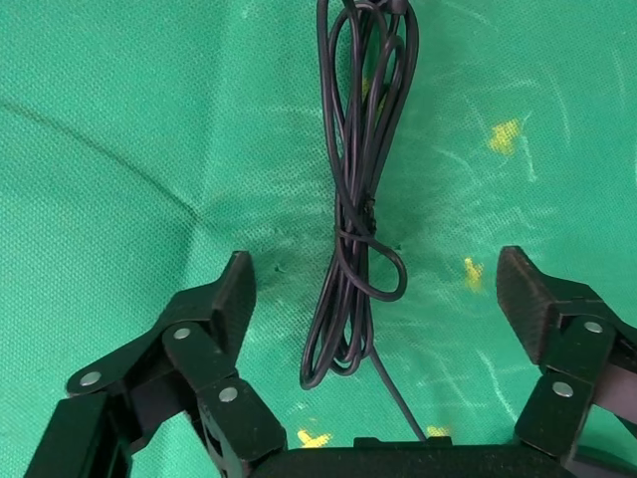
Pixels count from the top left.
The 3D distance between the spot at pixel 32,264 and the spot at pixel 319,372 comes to 4 inches.
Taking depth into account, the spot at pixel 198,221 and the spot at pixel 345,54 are 3 inches apart.
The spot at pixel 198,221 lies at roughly 6 inches from the camera.
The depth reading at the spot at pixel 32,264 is 6 inches.
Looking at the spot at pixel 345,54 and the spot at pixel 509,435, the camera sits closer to the spot at pixel 345,54.
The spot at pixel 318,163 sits 6 inches from the camera.
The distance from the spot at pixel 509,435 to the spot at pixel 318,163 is 6 inches.
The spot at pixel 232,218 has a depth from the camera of 6 inches.
